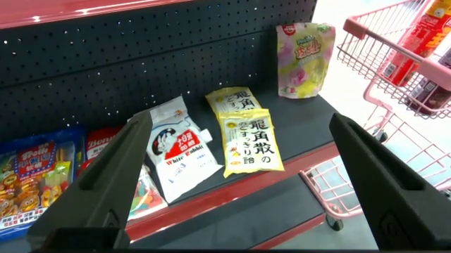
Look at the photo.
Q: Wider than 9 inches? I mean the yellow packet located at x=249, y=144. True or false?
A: false
